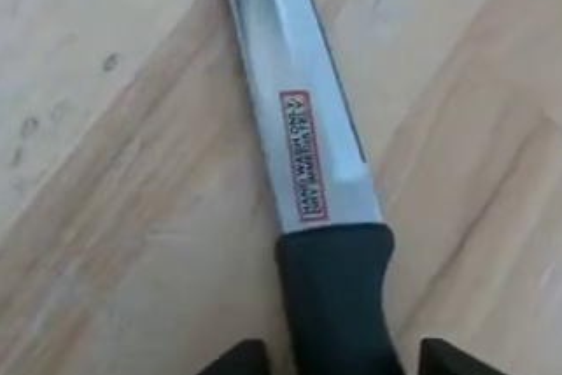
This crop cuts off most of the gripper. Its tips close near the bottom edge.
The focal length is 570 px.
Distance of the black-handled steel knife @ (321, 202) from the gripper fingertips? approx. 0.031 metres
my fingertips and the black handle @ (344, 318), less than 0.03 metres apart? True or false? true
